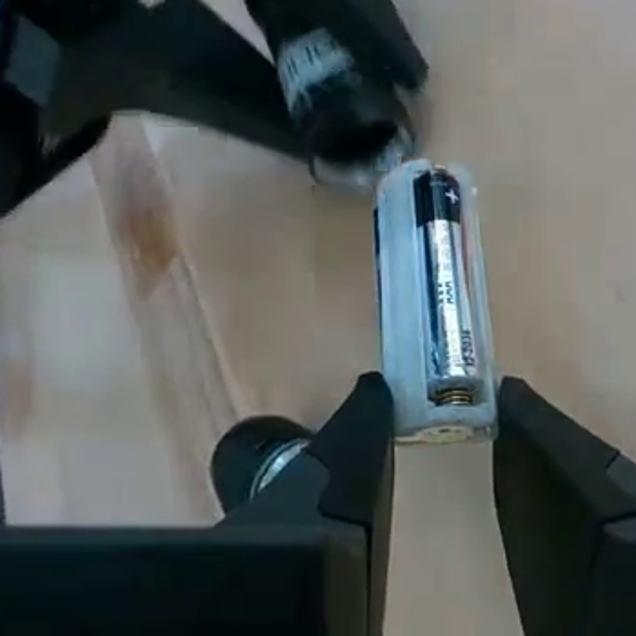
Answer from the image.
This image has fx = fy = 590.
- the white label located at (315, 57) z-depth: 14 centimetres
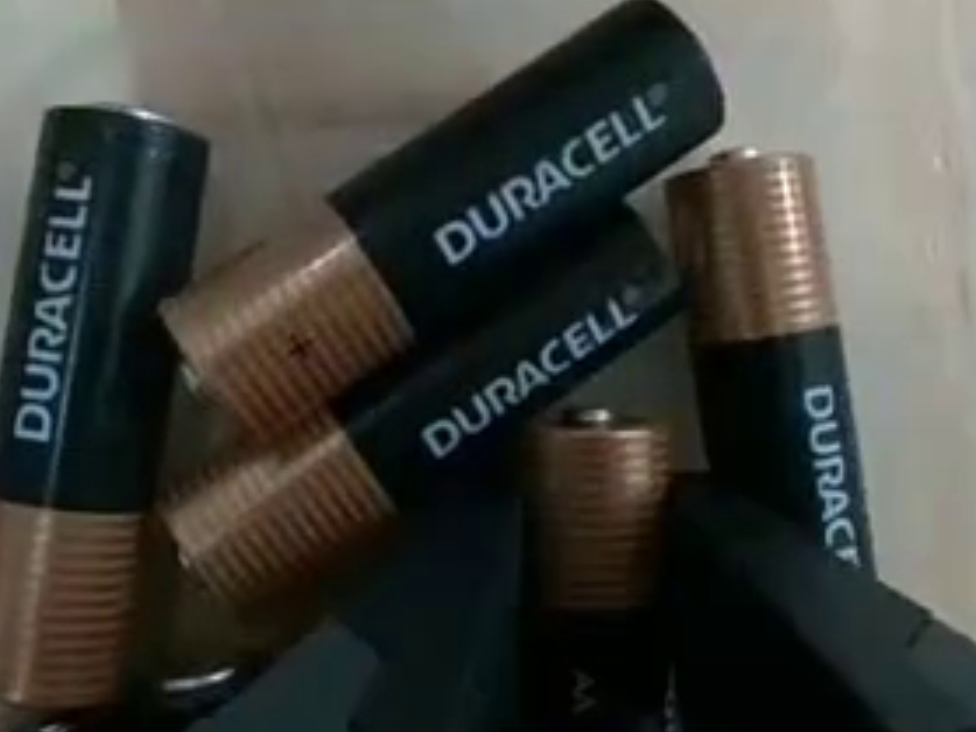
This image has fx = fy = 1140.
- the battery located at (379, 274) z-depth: 9 centimetres
